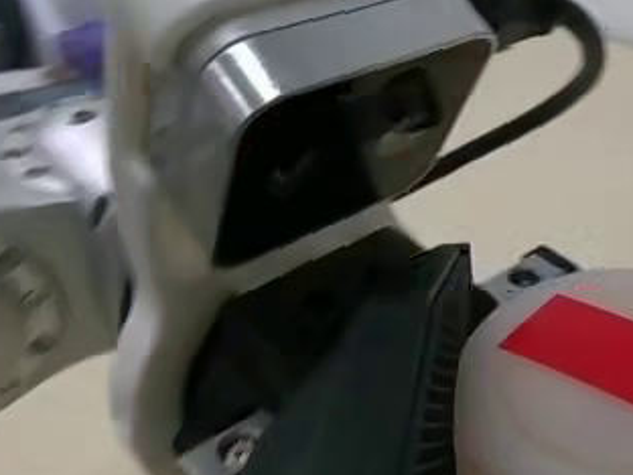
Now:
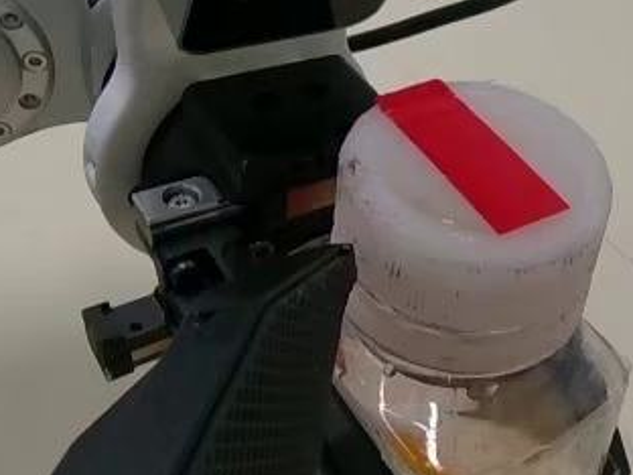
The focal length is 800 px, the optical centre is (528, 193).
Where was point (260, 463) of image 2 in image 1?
on the gripper
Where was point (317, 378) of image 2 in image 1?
on the gripper
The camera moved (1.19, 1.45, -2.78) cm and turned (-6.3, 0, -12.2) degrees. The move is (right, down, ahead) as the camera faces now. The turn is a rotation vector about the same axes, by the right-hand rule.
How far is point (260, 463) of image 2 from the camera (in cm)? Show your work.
Same point in image 1: it moves with the camera, so can't triangulate
Depth by eye ≈ 7.2 cm
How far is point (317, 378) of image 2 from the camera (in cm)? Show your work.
Same point in image 1: it moves with the camera, so can't triangulate
Depth by eye ≈ 8.8 cm
